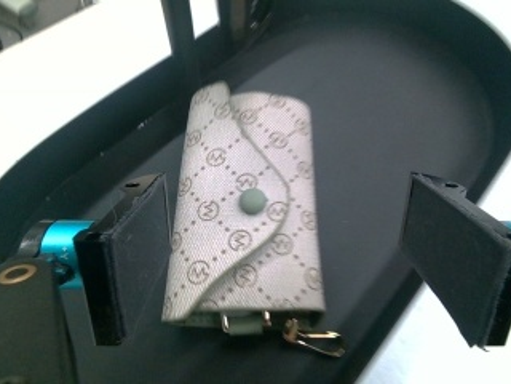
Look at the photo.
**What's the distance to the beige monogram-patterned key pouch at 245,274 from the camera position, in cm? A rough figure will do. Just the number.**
13

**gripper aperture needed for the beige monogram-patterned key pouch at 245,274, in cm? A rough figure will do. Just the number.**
6

